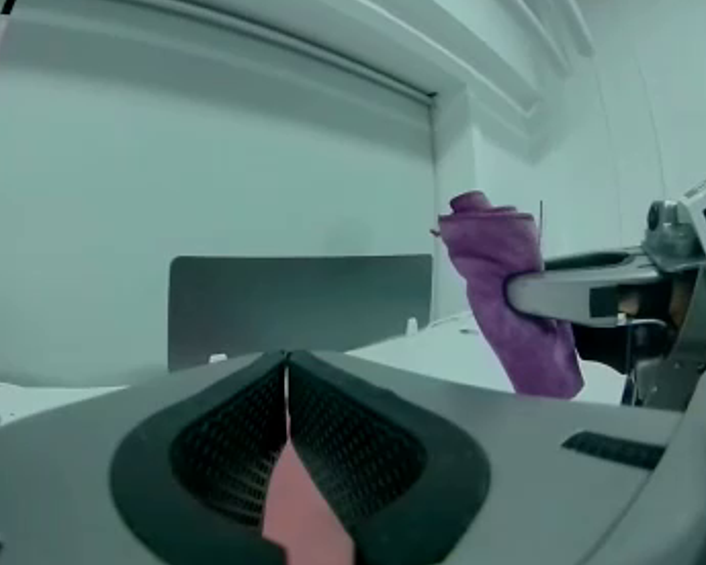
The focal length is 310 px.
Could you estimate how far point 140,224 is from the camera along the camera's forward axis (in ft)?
2.12

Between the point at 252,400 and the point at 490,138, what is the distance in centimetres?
173.6

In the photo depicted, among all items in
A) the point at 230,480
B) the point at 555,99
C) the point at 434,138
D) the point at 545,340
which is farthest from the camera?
the point at 555,99

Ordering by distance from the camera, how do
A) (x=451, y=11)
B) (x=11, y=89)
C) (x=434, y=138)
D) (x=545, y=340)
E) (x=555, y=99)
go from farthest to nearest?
(x=555, y=99) > (x=434, y=138) > (x=451, y=11) > (x=11, y=89) > (x=545, y=340)

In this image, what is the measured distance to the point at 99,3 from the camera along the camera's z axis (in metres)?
0.42

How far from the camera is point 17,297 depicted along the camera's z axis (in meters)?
0.47

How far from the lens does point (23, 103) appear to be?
38.4 cm

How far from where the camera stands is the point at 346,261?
0.76m

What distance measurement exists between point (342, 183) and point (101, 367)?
3.109ft

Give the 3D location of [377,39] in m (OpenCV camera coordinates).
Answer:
(0.133, -0.867, 0.921)

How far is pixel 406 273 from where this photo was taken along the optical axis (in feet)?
3.06

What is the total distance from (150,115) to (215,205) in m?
0.31

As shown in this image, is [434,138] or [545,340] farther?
[434,138]

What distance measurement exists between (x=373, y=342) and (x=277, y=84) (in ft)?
2.79

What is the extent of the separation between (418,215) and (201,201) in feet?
3.13

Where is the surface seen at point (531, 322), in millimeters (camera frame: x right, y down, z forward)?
(125, 32, 218)

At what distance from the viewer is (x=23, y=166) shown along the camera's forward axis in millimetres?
426

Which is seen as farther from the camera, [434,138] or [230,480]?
[434,138]

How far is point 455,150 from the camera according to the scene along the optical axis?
135.9 centimetres

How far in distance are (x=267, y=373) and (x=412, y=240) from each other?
1315 millimetres

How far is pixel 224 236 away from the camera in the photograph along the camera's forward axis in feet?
2.65

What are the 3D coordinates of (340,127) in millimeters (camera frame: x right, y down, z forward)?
(-28, -560, 1040)
